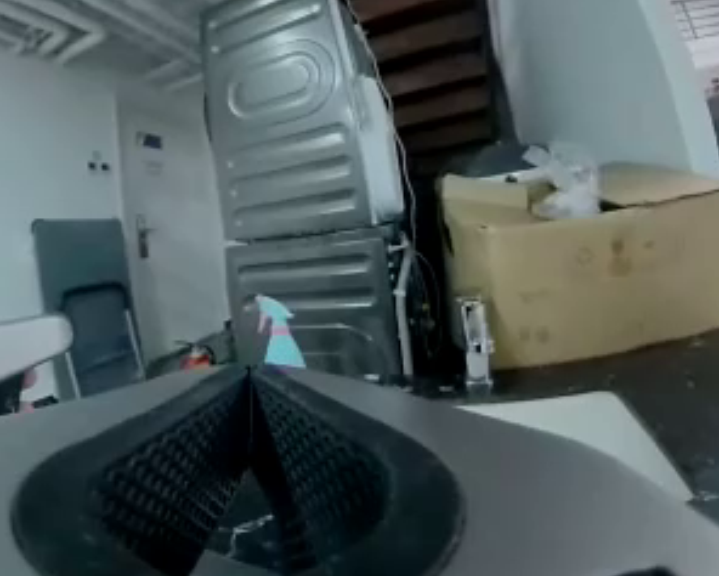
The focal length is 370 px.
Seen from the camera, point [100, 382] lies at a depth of 1.80 meters.
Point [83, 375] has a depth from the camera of 1.69 meters.
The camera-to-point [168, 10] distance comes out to 1.69 meters.
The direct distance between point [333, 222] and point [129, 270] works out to 1.95 meters.
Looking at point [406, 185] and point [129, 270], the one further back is point [129, 270].
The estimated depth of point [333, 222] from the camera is 1.00 meters.
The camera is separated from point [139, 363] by 2.11 meters.
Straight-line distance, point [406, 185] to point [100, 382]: 1.92 meters.
